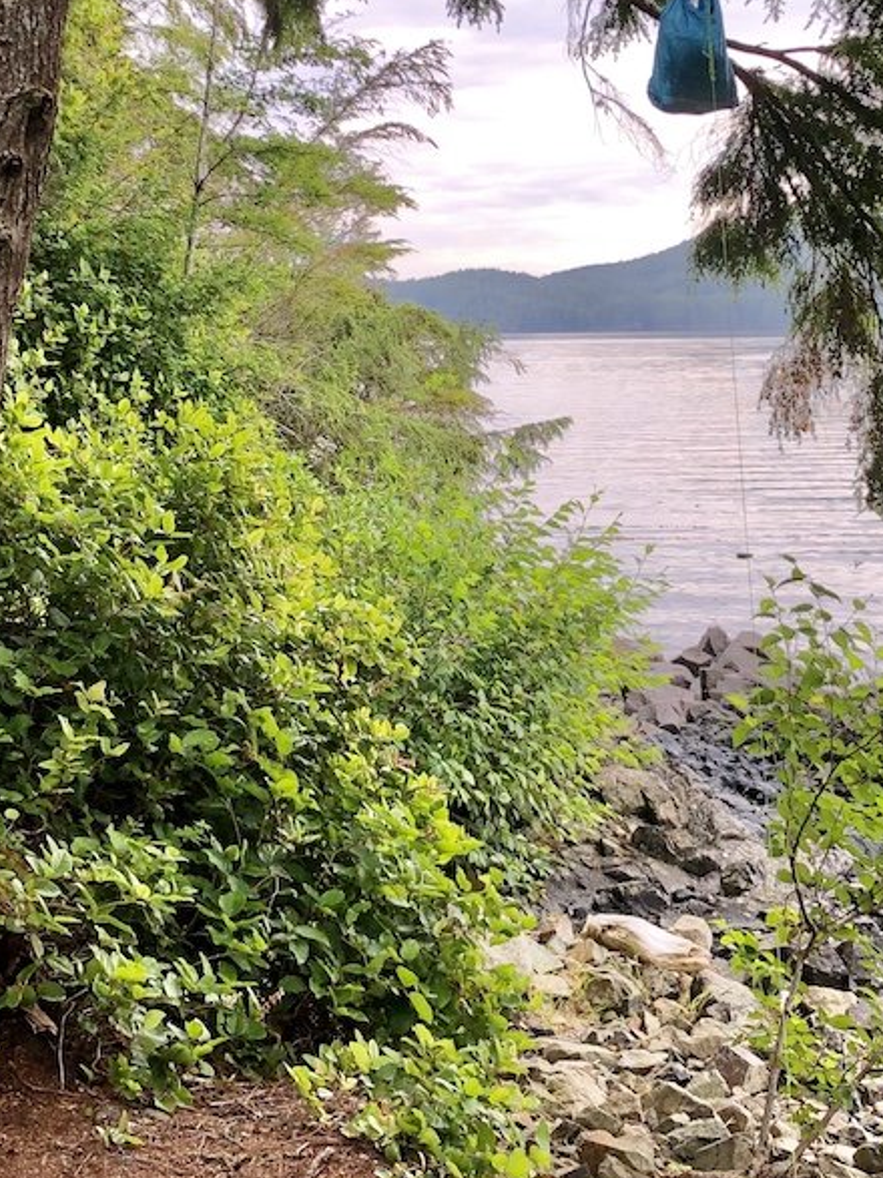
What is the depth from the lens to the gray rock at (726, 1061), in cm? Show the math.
Edges: (692, 1028), (762, 1088)
True size parallel to the image plane ≈ 35.5 cm
Size in pixels = sqrt((762 - 692)^2 + (1088 - 1028)^2) = 92 px
Focal length ≈ 1490 px
Depth = focal length * true size / size in pixels = 1490 * 35.5 / 92 = 574.9 cm
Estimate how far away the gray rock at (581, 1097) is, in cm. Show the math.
Edges: (530, 1069), (620, 1124)
True size parallel to the image plane ≈ 36.6 cm
Size in pixels = sqrt((620 - 530)^2 + (1124 - 1069)^2) = 105 px
Depth = focal length * true size / size in pixels = 1490 * 36.6 / 105 = 519.4 cm
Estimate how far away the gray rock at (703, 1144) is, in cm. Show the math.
Edges: (666, 1142), (751, 1142)
True size parallel to the image plane ≈ 27.7 cm
Size in pixels = 751 - 666 = 85 px
Depth = focal length * true size / size in pixels = 1490 * 27.7 / 85 = 485.6 cm
